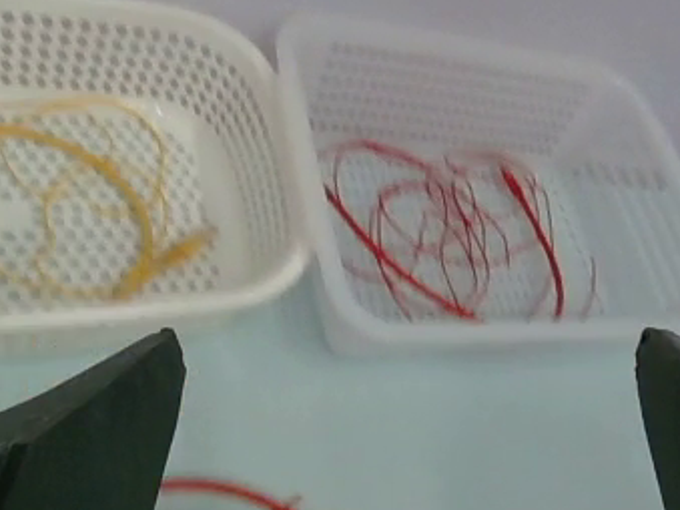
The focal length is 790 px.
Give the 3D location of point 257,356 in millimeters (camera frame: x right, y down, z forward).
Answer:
(-53, 67, 524)

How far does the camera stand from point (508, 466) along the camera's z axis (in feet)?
1.791

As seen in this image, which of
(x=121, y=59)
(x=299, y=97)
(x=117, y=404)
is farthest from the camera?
(x=121, y=59)

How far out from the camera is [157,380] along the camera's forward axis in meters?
0.140

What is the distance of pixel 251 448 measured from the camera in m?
0.489

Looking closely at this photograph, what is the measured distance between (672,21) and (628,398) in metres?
0.320

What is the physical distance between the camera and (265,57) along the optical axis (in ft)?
1.985

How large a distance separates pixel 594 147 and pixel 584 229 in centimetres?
7.7

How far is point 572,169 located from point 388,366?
29.7 cm

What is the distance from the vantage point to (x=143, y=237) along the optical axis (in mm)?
537

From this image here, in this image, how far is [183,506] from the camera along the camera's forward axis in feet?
1.497

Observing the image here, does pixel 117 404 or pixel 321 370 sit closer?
pixel 117 404

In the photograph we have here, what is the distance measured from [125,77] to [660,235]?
44.1 centimetres

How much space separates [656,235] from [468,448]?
0.828 ft

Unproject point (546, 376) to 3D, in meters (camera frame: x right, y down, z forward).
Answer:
(0.162, 0.095, 0.602)

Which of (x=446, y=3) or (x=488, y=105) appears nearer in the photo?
(x=446, y=3)

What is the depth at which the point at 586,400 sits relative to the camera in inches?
23.76

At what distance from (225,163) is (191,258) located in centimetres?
8.3

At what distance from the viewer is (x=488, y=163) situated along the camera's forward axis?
27.56 inches

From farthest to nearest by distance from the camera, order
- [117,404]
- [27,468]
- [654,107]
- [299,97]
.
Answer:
[654,107], [299,97], [117,404], [27,468]

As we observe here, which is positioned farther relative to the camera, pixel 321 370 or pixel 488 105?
pixel 488 105

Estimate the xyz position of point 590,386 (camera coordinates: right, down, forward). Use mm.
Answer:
(201, 105, 612)

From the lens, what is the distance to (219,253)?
0.551 metres
